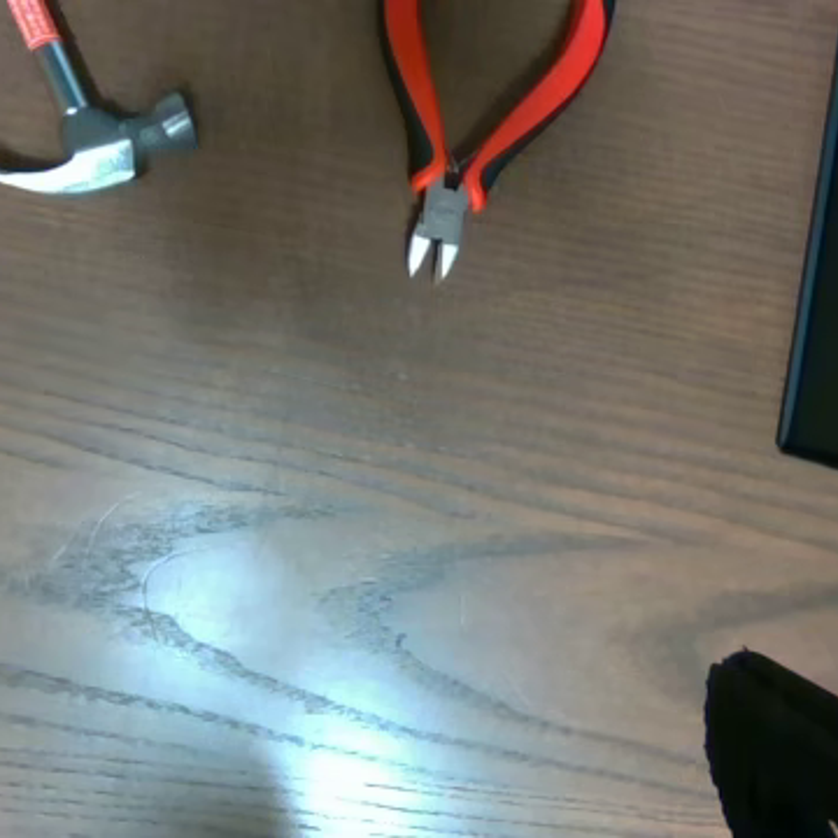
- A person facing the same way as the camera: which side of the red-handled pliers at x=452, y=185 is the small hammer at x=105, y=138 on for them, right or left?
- left
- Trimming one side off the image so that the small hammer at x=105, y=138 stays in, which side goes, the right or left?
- right
